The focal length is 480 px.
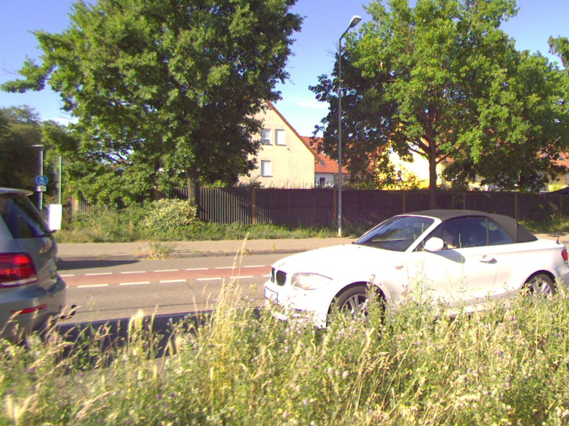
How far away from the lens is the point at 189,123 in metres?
16.4

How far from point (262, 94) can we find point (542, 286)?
13.5 meters

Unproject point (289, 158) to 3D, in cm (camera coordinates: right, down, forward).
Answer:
(54, -472, 4385)

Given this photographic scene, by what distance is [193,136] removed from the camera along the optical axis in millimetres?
19257

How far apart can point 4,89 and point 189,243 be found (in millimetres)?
9069

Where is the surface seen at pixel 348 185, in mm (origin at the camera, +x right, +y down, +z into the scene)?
(3312, -1368, 24543)

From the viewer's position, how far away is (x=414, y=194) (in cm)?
2477

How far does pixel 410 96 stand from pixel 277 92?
16.2 ft

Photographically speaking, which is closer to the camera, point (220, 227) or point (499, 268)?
point (499, 268)

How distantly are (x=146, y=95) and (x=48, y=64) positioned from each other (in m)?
6.71

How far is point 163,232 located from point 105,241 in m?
2.14

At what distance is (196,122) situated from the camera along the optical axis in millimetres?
17924

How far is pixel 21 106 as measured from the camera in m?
51.8

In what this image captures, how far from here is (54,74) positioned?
16534mm

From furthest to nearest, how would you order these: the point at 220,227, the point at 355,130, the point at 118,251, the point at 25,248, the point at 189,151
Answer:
the point at 355,130 > the point at 220,227 > the point at 189,151 > the point at 118,251 > the point at 25,248

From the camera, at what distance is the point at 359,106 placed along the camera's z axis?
64.8 ft

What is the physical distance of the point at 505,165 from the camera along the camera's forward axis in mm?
25264

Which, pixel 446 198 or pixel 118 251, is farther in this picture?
pixel 446 198

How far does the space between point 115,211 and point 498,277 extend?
1796 centimetres

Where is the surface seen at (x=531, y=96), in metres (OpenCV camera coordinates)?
(10.48, -4.79, 19.06)

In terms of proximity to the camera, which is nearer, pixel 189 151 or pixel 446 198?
pixel 189 151

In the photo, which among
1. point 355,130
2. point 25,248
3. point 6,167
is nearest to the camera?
point 25,248

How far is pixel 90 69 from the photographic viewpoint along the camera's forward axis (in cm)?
1519
